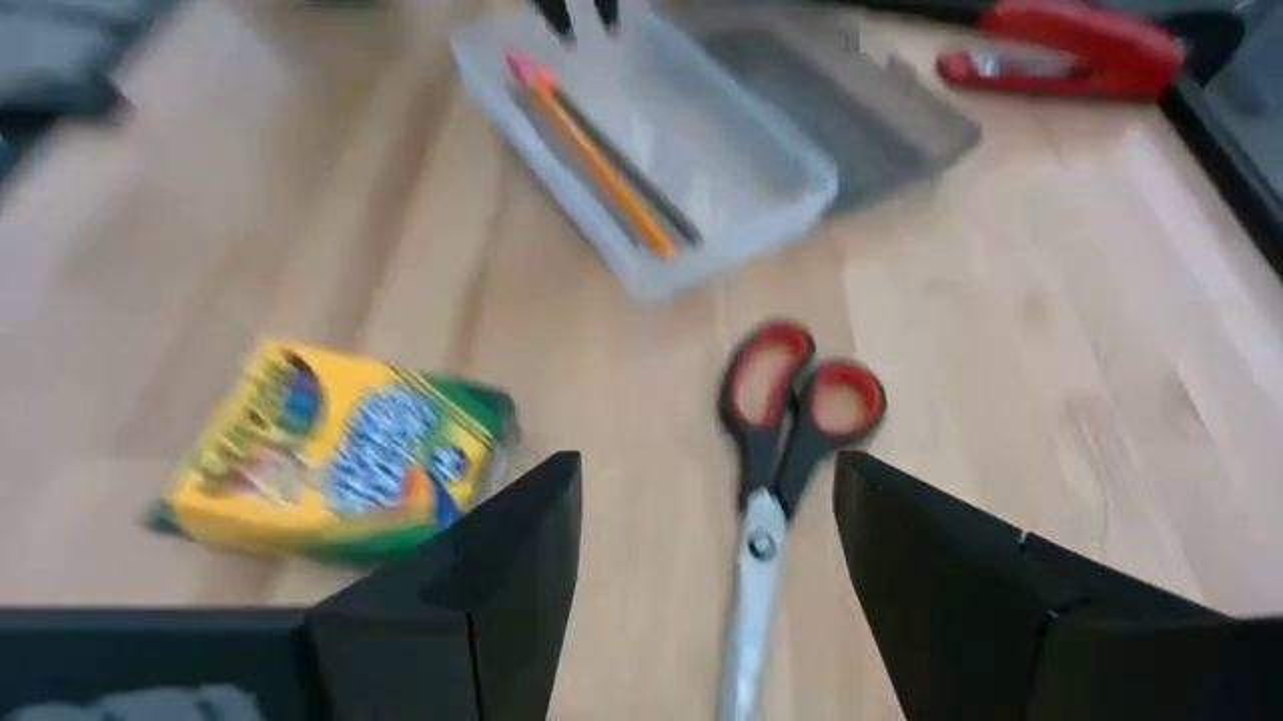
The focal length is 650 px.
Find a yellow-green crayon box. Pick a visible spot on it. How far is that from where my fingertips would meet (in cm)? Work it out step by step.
Where the fingertips would meet: pixel (706, 474), depth ≈ 10.9 cm
Yellow-green crayon box: pixel (345, 459), depth ≈ 22.8 cm
Forward = object depth − fingertip depth = 22.8 − 10.9 = 11.9 cm
Right of the fingertips ≈ -11.6 cm
Down from the fingertips ≈ 1.5 cm
Straight-line distance = √(forward² + right² + down²) = √(11.9² + (-11.6)² + 1.5²) = 16.7 cm
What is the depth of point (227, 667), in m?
0.036
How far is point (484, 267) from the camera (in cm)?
32.1
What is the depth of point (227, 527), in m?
0.214
